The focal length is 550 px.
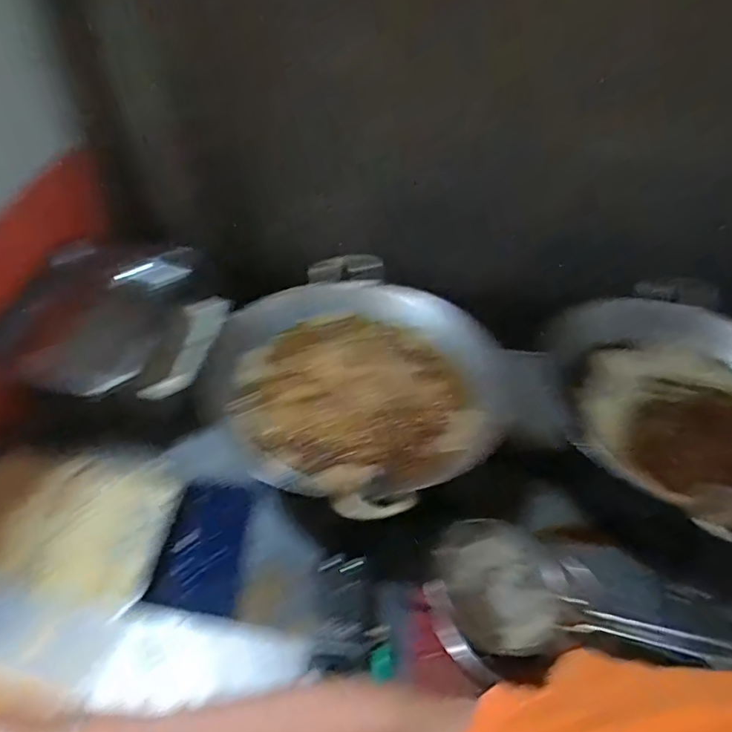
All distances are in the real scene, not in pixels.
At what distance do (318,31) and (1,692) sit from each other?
99.2 cm

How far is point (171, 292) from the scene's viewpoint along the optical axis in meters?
1.113

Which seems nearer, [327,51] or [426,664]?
[426,664]

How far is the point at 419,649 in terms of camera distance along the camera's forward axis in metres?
0.816

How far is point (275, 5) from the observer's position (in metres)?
0.940

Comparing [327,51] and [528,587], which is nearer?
[528,587]

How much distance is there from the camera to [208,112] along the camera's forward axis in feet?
3.530

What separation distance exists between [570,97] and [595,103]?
0.039 metres

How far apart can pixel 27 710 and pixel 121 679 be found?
0.239 metres

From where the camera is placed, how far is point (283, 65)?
99.9cm

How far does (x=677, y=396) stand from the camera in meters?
0.872

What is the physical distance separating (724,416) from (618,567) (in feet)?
0.890

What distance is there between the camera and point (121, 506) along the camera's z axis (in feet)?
2.844

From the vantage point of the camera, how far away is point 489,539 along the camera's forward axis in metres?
0.884

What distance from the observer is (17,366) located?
2.981 ft

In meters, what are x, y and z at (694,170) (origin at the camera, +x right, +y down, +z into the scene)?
(0.351, -0.206, 0.635)

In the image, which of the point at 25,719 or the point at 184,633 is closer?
the point at 25,719

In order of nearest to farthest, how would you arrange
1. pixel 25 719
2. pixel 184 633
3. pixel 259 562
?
pixel 25 719 → pixel 184 633 → pixel 259 562

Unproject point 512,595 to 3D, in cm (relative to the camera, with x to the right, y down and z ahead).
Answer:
(22.3, 35.6, 83.2)

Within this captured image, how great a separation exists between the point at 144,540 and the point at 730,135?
89.9 cm

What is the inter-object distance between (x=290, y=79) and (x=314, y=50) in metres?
0.066

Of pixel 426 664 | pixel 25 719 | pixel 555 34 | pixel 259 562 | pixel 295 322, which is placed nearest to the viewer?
pixel 25 719

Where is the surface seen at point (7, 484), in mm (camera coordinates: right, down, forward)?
(-583, 193, 840)
